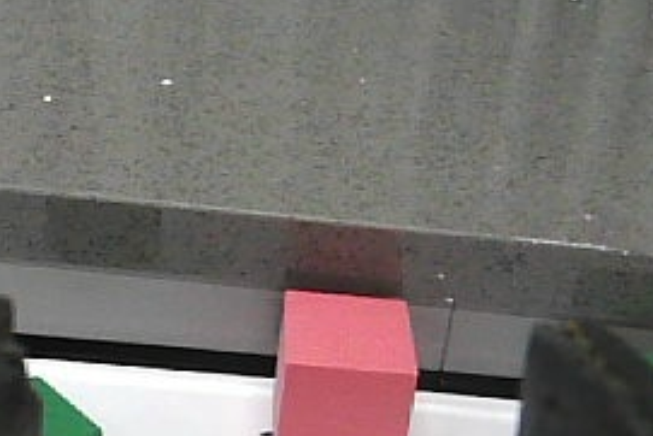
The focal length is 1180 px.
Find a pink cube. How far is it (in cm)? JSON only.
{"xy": [345, 381], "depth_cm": 52.0}
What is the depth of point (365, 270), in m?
0.583
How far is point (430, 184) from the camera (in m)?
0.620
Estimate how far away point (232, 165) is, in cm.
61.4
